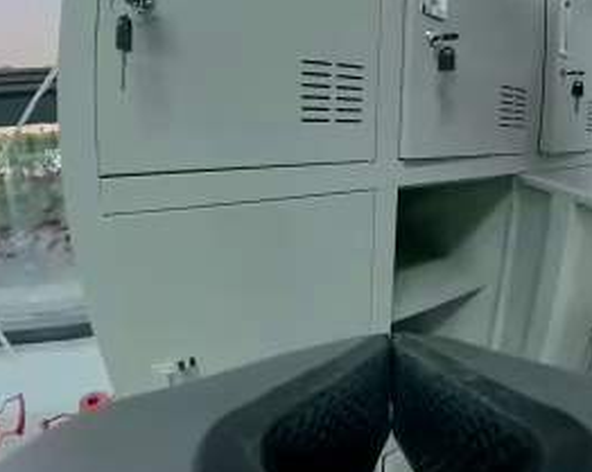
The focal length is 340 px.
Input: What's the camera's distance to pixel (568, 84)? Reply in plain English.
Output: The distance between the lens and pixel (568, 84) is 42.7 centimeters.
Input: Determine the distance from the open door at (570, 267) to pixel (105, 12). Reply in plain English.
Output: The real-world distance between the open door at (570, 267) and pixel (105, 12) is approximately 62.2 centimeters.
Input: Hey, which is nearer the camera, pixel (382, 120) or pixel (143, 138)? Reply in plain English.
Output: Between pixel (382, 120) and pixel (143, 138), the one that comes first in depth is pixel (143, 138).
Input: Depth difference? pixel (89, 357) vs. pixel (254, 351). Reply in plain English.
Output: With pixel (254, 351) set to zero depth, pixel (89, 357) sits at 60.6 centimeters.
Input: i need the depth for the open door at (570, 267)
Reply in plain English.
Output: The depth of the open door at (570, 267) is 39.7 centimeters.
Input: Say the depth of pixel (312, 127). Reply in plain English.
Output: The z-distance from the camera to pixel (312, 127) is 32.3 centimeters.
Input: how far away is pixel (105, 12) from the camera in this shot
Reply in plain English.
Output: The image puts pixel (105, 12) at a depth of 23.4 centimeters.
Input: need distance pixel (568, 84) to pixel (89, 357)
Reply in plain English.
Output: Pixel (89, 357) lies at a distance from pixel (568, 84) of about 136.3 centimeters.
